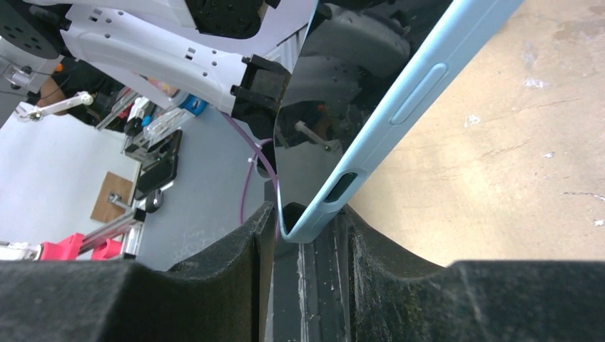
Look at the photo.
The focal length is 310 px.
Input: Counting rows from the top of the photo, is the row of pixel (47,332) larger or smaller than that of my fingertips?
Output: larger
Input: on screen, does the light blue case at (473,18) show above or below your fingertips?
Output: above
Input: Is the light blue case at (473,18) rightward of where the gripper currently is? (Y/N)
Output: Y
